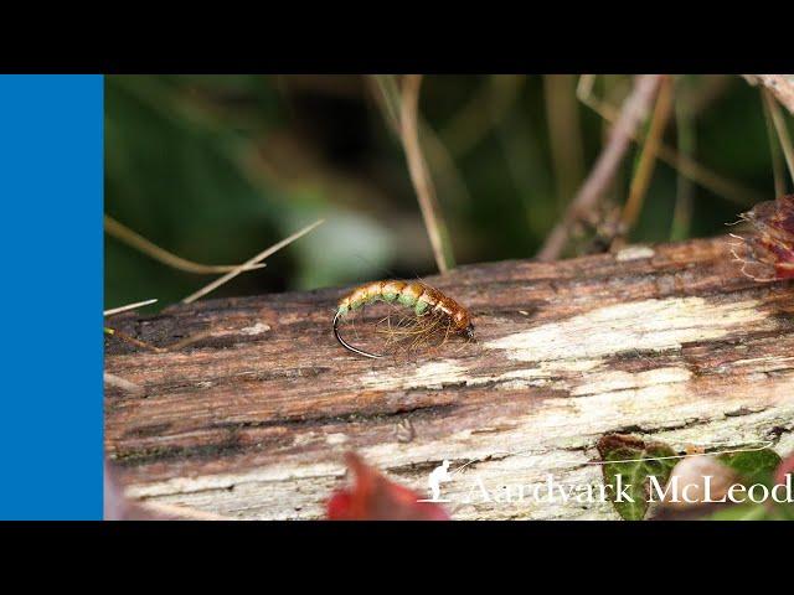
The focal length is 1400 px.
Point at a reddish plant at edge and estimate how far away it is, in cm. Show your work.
Location: (379, 498)
Endpoints: (336, 491), (448, 515)
Apparent span = sqrt((448 - 336)^2 + (515 - 491)^2) = 115 px
Physical span ≈ 1.1 cm
Distance from the camera = focal length * physical span / apparent span = 1400 * 1.1 / 115 = 13.4 cm
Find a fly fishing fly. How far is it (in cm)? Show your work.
Location: (416, 317)
Endpoints: (336, 308), (470, 317)
Apparent span = sqrt((470 - 336)^2 + (317 - 308)^2) = 134 px
Physical span ≈ 1.5 cm
Distance from the camera = focal length * physical span / apparent span = 1400 * 1.5 / 134 = 15.7 cm
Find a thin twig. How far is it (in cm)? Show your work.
Location: (422, 171)
Endpoints: (405, 77), (444, 270)
Apparent span = sqrt((444 - 405)^2 + (270 - 77)^2) = 197 px
Physical span ≈ 2.7 cm
Distance from the camera = focal length * physical span / apparent span = 1400 * 2.7 / 197 = 19.2 cm
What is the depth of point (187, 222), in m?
0.20
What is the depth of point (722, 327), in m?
0.15
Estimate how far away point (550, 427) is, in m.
0.14
